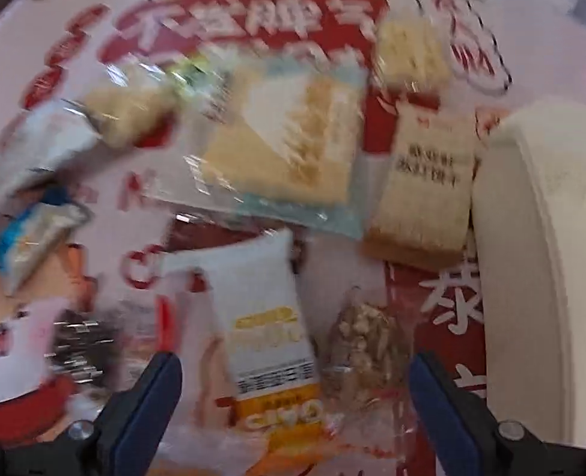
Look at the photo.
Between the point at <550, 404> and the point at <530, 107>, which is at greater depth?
The point at <530, 107>.
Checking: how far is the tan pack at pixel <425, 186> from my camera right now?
Roughly 8.7 inches.
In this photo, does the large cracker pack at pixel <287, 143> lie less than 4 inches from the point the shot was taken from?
No.
